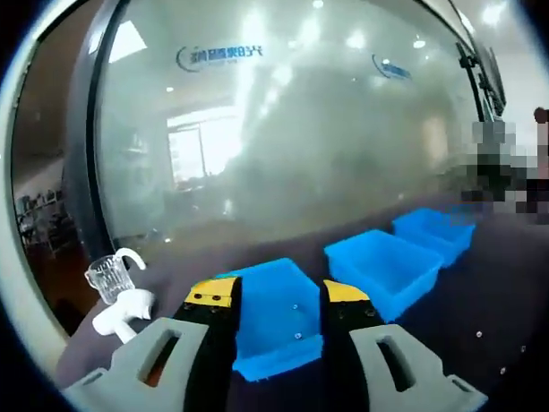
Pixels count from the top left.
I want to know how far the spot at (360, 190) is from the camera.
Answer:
About 21.4 inches from the camera.
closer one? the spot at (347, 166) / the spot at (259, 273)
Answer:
It's the spot at (259, 273).
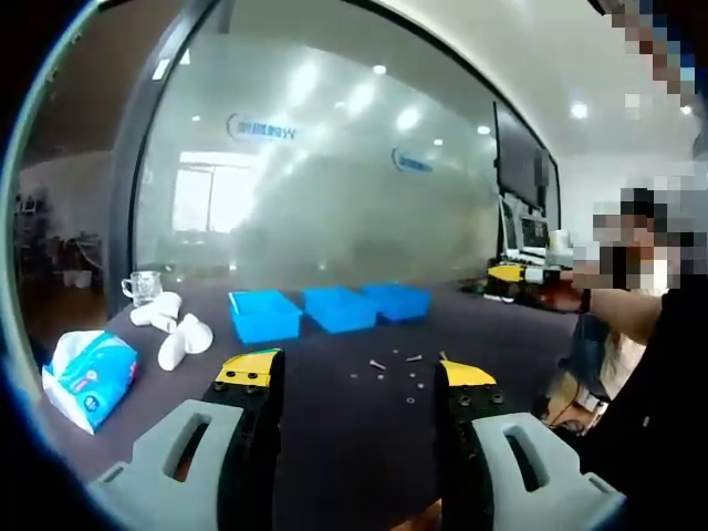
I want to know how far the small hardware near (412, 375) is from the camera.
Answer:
About 11.9 inches from the camera.
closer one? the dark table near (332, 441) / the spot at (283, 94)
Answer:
It's the dark table near (332, 441).
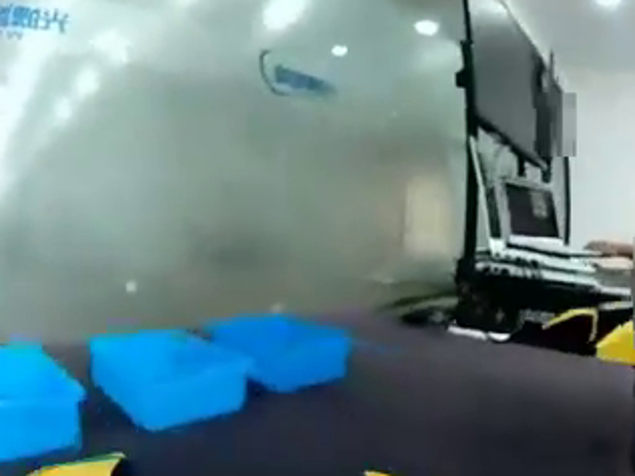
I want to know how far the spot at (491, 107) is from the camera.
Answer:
About 31.7 inches from the camera.
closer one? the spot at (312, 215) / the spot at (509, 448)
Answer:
It's the spot at (509, 448).
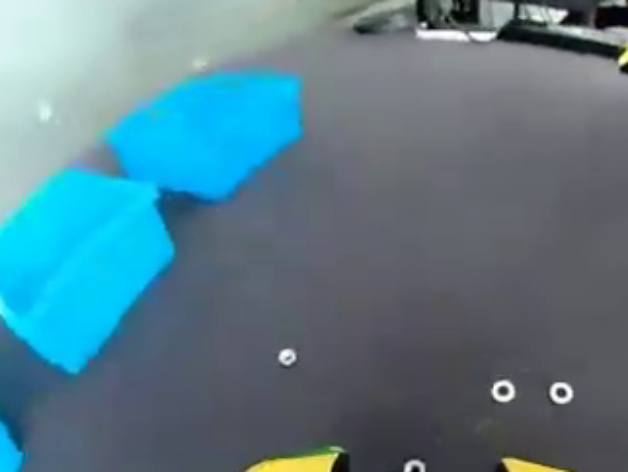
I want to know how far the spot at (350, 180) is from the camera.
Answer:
About 11.7 inches from the camera.
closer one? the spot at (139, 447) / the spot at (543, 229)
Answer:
It's the spot at (139, 447).
